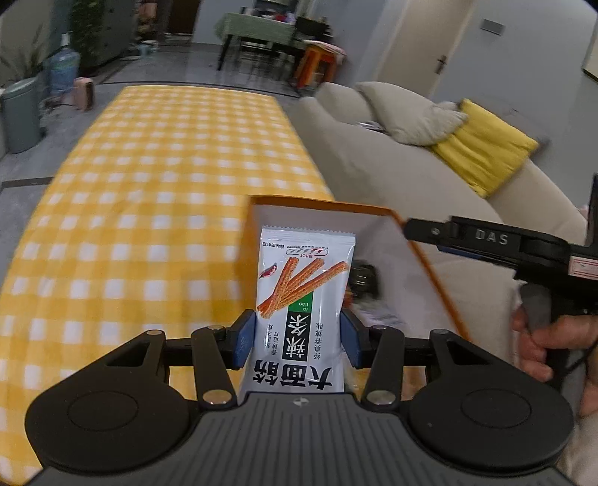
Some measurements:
| the spot at pixel column 232, row 140 → the spot at pixel column 231, row 145 length (cm) | 3.0 |
| 3D dist the spot at pixel column 327, row 286 to the spot at pixel column 307, row 261 (cm) | 1.6 |
| the spot at pixel column 232, row 140 farther than the spot at pixel column 327, row 286 by (cm) | 49.6 |
| measured depth of the spot at pixel column 307, row 261 (cm) | 13.9 |
| the spot at pixel column 414, row 137 distance from the spot at pixel column 380, row 212 (cm) | 83.4 |
| the spot at pixel column 292, row 327 depth from viewpoint (cm) | 13.2 |
| lens-to-spot at pixel column 231, row 145 distance (cm) | 61.2 |
| the spot at pixel column 380, row 212 depth value (cm) | 39.1 |
